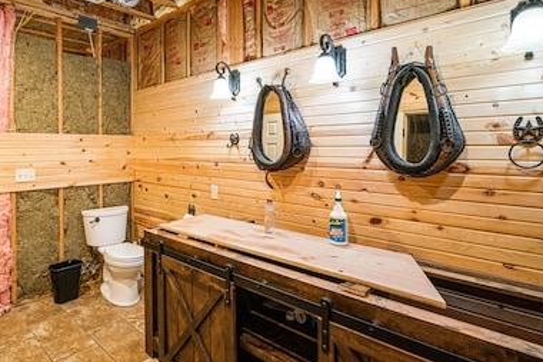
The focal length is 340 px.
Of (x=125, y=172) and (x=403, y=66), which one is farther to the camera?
(x=125, y=172)

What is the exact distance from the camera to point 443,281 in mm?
1965

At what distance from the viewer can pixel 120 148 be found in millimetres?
3530

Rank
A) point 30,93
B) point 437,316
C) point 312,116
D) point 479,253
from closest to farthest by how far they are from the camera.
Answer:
point 437,316, point 479,253, point 312,116, point 30,93

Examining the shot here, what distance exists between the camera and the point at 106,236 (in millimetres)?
3227

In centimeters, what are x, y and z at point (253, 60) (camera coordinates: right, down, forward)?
(-16, -94, 258)

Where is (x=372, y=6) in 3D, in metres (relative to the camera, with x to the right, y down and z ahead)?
(0.56, -1.04, 2.06)

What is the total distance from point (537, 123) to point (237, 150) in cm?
174

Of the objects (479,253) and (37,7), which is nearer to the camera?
(479,253)

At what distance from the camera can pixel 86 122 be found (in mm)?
3217

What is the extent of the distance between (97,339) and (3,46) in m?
2.63

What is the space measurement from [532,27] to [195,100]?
2270 millimetres

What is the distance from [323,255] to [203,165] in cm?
148

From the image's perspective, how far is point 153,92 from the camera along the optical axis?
11.0 ft

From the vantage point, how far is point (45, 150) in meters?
2.90

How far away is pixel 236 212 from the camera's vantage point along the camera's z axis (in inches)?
109

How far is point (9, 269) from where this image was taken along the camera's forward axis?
2775 millimetres

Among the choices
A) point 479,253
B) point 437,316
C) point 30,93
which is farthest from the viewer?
point 30,93

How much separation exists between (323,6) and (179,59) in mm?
1518

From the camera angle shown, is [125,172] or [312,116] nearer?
[312,116]

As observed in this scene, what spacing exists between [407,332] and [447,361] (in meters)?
0.13

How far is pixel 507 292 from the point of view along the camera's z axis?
69.7 inches

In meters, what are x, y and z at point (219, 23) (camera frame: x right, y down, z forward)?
(-0.47, -1.36, 2.76)
